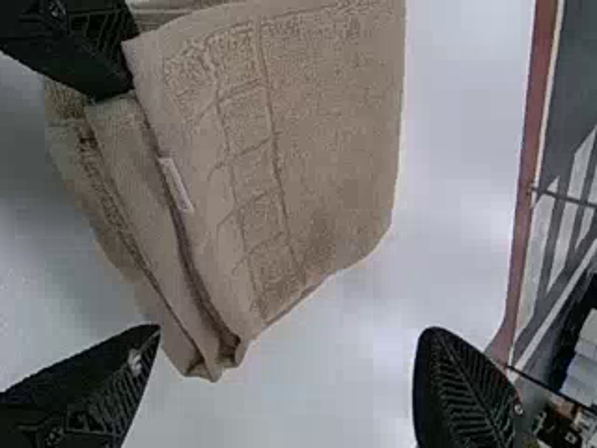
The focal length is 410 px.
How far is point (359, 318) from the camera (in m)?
0.412
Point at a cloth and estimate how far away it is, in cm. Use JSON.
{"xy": [228, 170], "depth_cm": 19.9}
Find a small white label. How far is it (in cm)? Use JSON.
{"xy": [174, 180], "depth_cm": 17.2}
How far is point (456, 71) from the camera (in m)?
0.384
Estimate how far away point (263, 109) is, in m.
0.204
